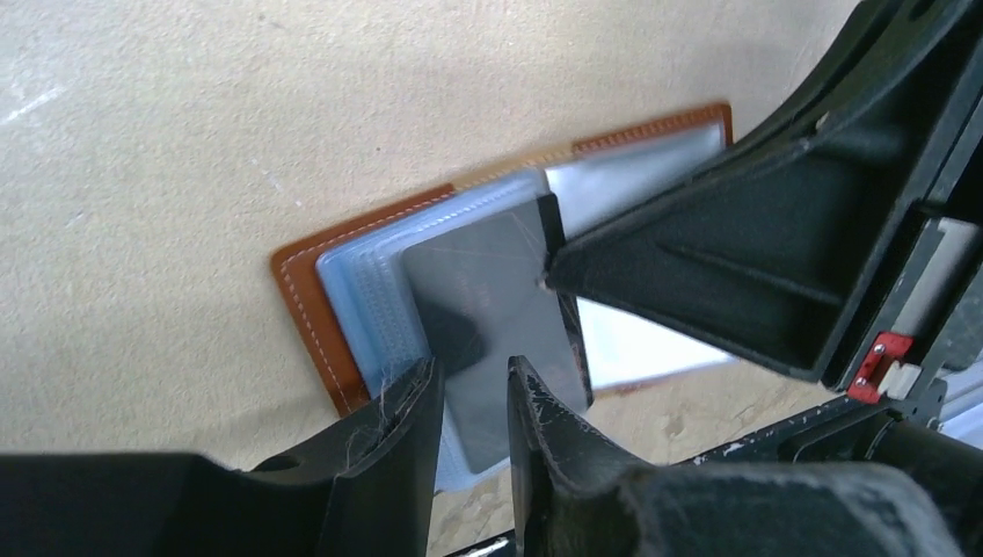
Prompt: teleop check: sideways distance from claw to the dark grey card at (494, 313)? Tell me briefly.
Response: 6 mm right.

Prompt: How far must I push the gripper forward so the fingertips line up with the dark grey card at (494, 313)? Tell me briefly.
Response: 21 mm.

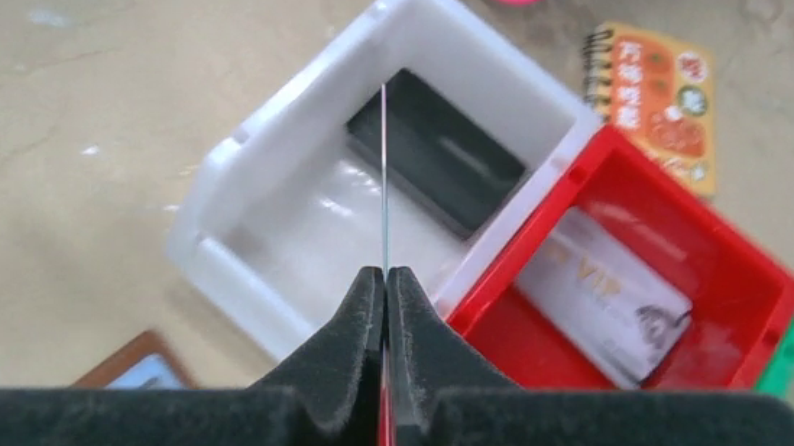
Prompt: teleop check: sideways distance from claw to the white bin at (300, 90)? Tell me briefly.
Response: 39 mm left.

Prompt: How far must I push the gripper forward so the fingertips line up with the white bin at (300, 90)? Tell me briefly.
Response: 134 mm.

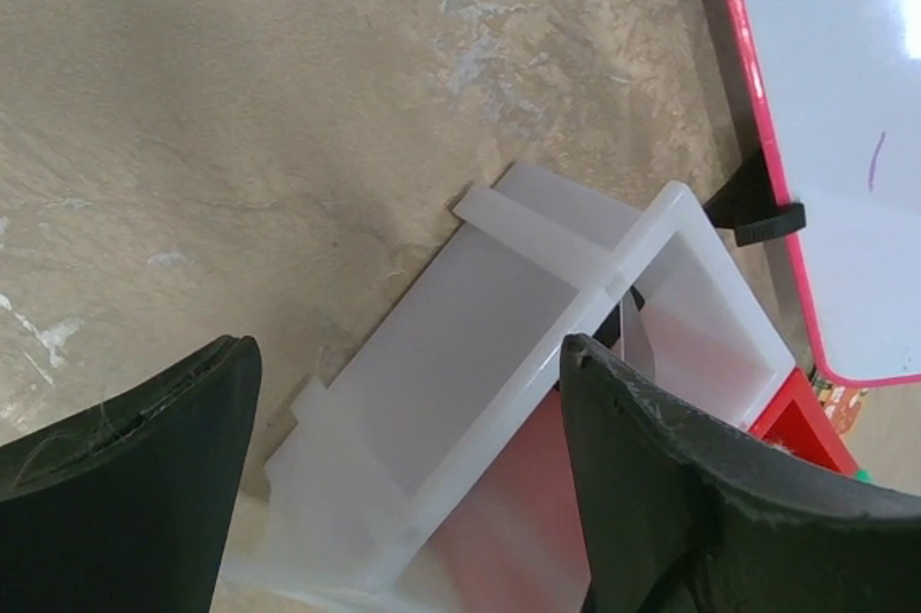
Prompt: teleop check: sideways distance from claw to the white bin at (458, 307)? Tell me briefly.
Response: 13 mm right.

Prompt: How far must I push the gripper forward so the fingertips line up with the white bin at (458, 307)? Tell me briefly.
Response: 54 mm.

